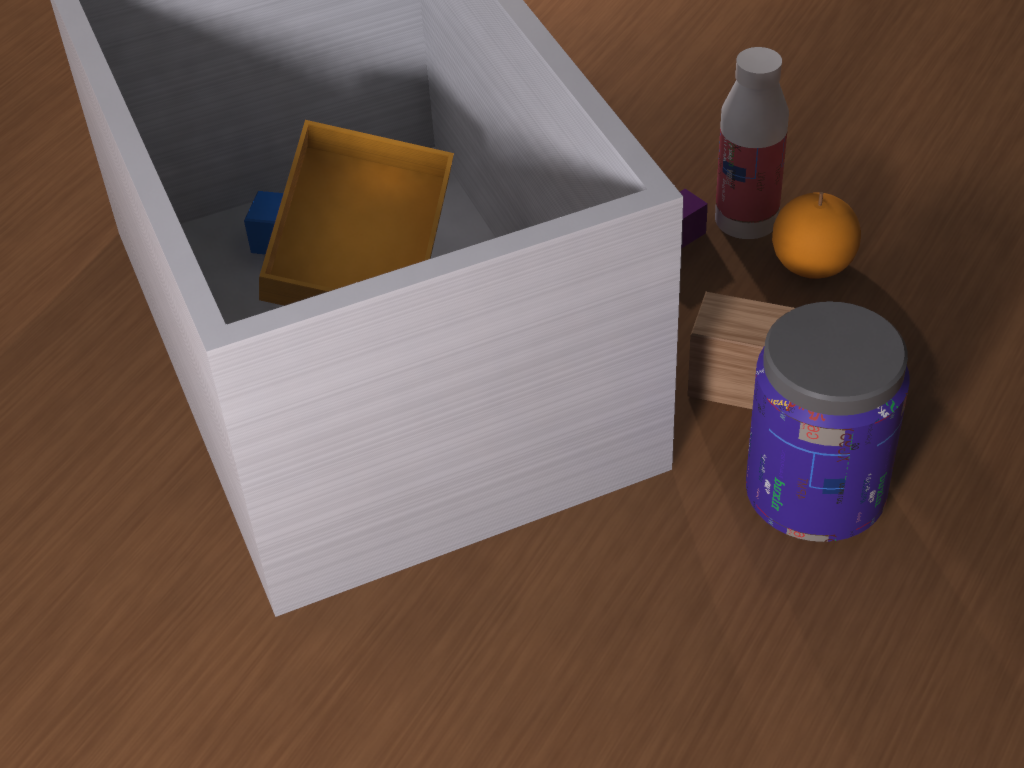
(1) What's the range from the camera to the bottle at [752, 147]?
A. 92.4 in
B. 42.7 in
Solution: B
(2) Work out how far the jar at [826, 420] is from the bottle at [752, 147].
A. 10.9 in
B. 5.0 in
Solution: A
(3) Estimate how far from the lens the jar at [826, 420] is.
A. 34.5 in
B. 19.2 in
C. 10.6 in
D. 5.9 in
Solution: A
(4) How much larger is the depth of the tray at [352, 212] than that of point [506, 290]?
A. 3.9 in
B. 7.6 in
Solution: B
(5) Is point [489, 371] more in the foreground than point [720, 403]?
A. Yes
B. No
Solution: A
